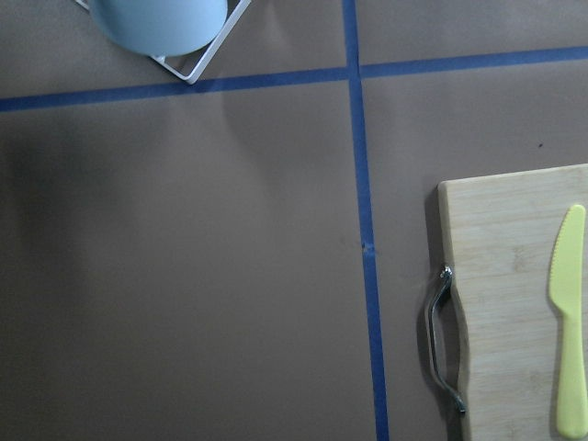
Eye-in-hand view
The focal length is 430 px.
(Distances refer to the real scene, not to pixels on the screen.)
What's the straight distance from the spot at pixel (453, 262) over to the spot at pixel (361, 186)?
86 mm
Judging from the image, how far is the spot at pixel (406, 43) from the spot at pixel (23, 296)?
343 mm
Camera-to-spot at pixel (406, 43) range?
315 mm
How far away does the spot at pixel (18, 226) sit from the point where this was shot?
320 mm
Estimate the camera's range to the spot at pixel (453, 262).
308 mm
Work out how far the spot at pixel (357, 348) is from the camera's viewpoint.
324 mm
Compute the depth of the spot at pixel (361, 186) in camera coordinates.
320 mm
